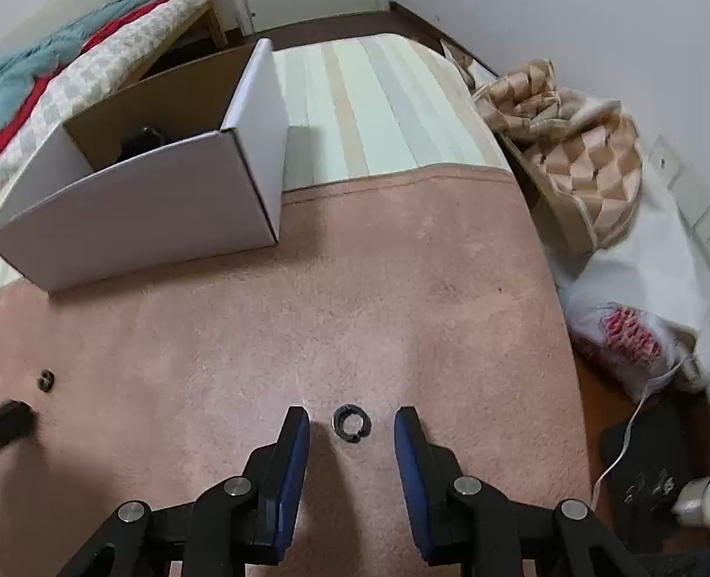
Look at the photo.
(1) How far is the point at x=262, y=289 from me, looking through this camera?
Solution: 16.5 cm.
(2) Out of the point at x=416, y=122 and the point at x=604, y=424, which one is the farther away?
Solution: The point at x=604, y=424.
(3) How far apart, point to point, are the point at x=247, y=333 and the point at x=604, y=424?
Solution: 63.4 cm.
